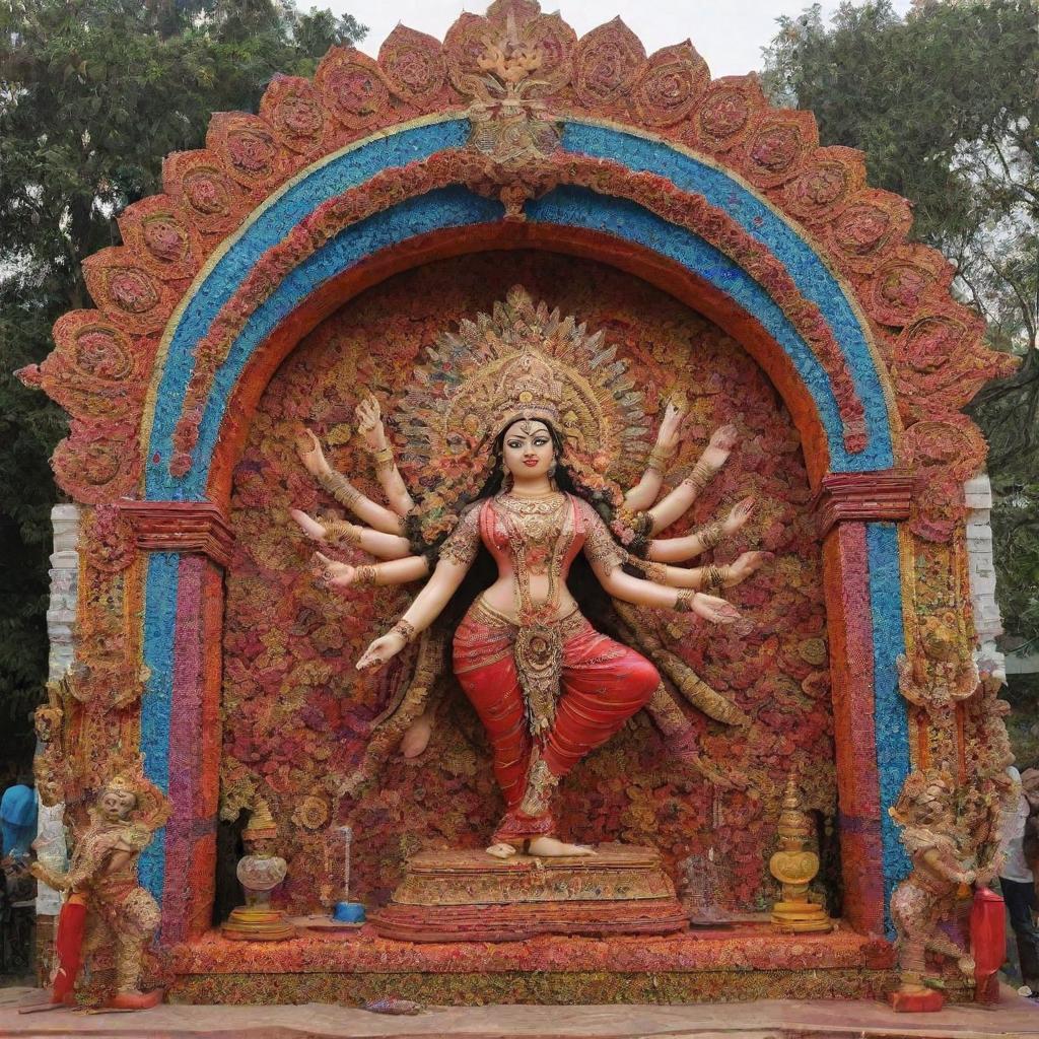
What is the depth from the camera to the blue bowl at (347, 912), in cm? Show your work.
Opposite edges: (332, 914), (366, 914)
True size parallel to the image plane ≈ 17.3 cm
Apparent size = 366 − 332 = 34 px
Focal length ≈ 1280 px
Distance from the camera = focal length × true size ÷ apparent size = 1280 × 17.3 ÷ 34 = 651.3 cm
